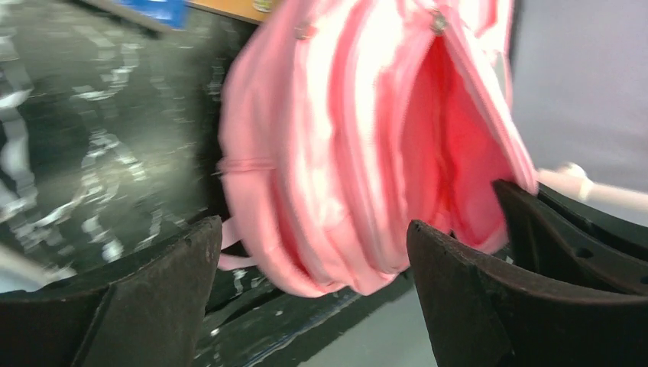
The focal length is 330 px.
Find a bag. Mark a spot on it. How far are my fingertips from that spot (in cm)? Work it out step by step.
Where the fingertips would meet: pixel (312, 226), depth ≈ 14.9 cm
Bag: pixel (370, 138), depth ≈ 21.3 cm
Ahead = object depth - fingertip depth = 21.3 - 14.9 = 6.4 cm
Right of the fingertips ≈ 3.6 cm
Down from the fingertips ≈ -4.9 cm
Distance = √(ahead² + right² + down²) = √(6.4² + 3.6² + (-4.9)²) = 8.8 cm
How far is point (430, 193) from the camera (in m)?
0.274
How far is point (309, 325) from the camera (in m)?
0.414
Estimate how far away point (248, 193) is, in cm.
24.1
